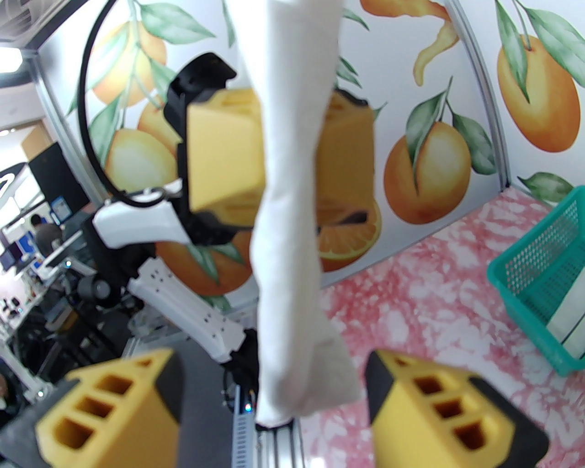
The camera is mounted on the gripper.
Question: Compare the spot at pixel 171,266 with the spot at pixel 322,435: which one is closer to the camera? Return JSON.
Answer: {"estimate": "spot at pixel 322,435"}

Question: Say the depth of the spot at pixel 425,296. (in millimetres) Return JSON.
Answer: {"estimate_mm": 537}

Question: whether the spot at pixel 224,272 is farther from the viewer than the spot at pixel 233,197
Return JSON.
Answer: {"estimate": true}

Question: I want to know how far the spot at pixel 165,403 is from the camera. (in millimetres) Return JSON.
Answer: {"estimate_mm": 73}

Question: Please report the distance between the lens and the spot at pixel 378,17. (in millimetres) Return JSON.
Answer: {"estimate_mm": 542}

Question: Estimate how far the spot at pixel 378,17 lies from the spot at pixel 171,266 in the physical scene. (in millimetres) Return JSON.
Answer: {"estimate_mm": 809}

